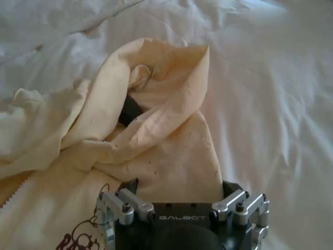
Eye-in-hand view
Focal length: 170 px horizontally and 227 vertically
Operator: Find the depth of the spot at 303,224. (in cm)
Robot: around 19.7 centimeters
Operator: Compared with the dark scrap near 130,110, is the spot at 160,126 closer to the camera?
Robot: yep
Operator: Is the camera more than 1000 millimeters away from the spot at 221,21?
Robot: nope
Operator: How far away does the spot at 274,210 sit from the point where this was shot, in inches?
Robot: around 8.2 inches
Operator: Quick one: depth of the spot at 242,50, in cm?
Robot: around 40.8 centimeters
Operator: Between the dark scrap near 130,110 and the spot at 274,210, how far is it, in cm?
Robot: around 23.7 centimeters
